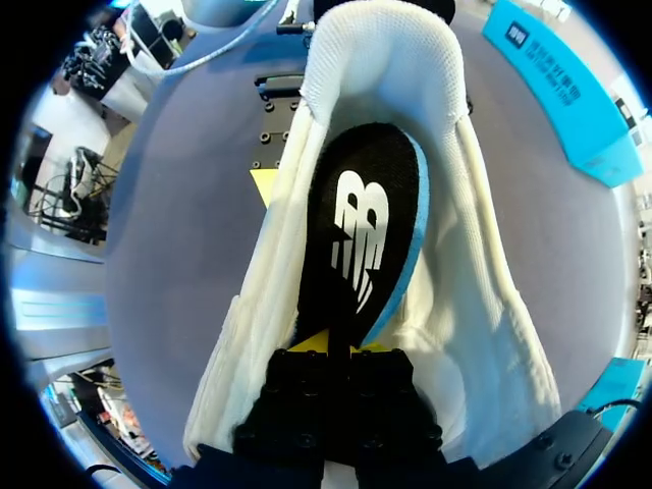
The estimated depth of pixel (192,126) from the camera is 159 mm.
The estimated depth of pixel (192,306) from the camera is 136 mm.
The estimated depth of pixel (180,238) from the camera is 143 mm.
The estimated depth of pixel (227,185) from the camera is 148 mm.
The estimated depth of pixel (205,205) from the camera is 147 mm.
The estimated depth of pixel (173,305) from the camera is 136 mm.
